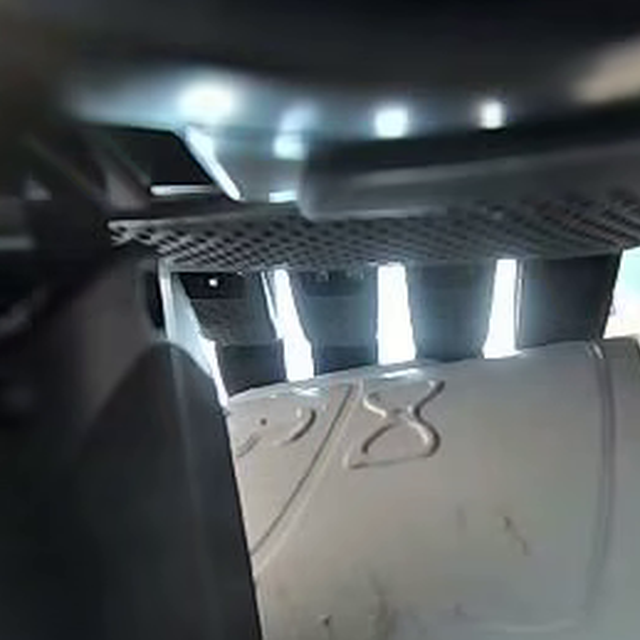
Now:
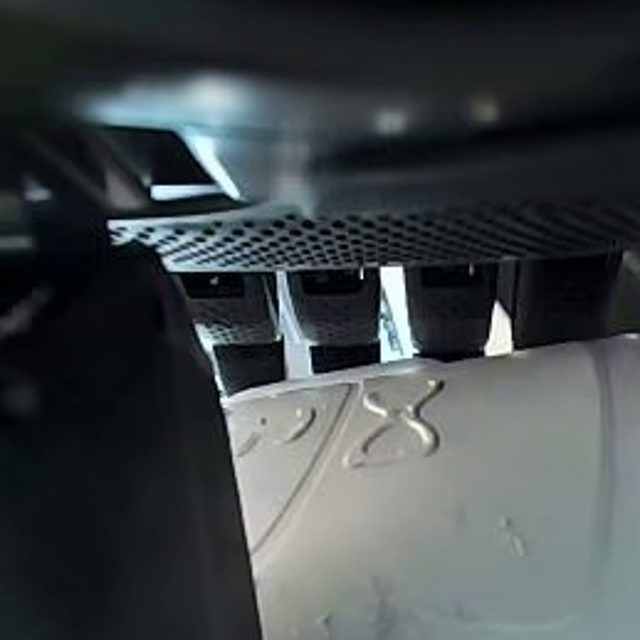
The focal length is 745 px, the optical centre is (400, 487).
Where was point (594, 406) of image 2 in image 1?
moved
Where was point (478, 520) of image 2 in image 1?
moved
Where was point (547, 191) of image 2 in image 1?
on the gripper
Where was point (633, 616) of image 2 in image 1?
moved
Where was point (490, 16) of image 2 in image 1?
on the gripper
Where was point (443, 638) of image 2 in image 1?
moved
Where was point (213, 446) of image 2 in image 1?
on the gripper
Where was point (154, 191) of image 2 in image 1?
on the gripper
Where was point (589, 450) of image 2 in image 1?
moved
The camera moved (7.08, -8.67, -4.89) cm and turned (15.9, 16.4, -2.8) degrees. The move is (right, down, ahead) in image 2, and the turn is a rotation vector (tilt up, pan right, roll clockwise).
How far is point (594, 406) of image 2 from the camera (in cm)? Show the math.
In image 1: it moved, so can't triangulate
Estimated depth ≈ 9.6 cm
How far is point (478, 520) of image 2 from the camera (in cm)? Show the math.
In image 1: it moved, so can't triangulate
Estimated depth ≈ 9.0 cm
